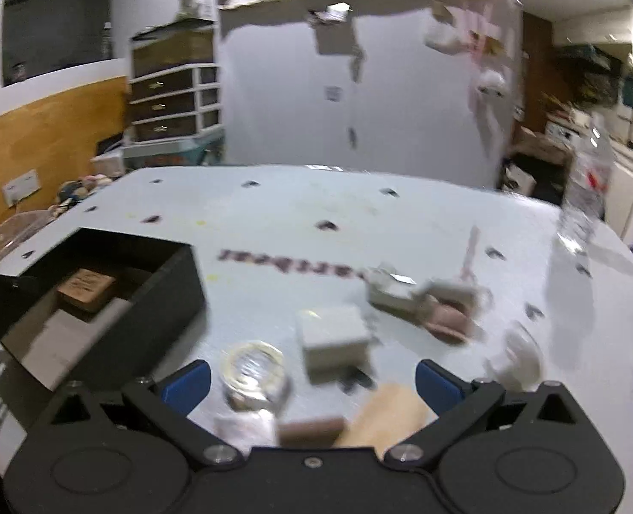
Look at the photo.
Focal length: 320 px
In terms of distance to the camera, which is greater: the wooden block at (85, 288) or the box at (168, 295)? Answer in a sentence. From the camera's viewpoint, the farther of the wooden block at (85, 288) and the box at (168, 295) is the wooden block.
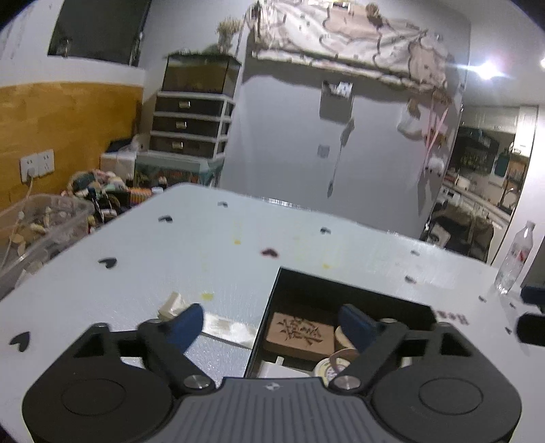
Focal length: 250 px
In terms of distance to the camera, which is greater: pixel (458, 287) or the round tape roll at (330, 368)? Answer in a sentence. From the camera's viewpoint, the farther of pixel (458, 287) and the round tape roll at (330, 368) is pixel (458, 287).
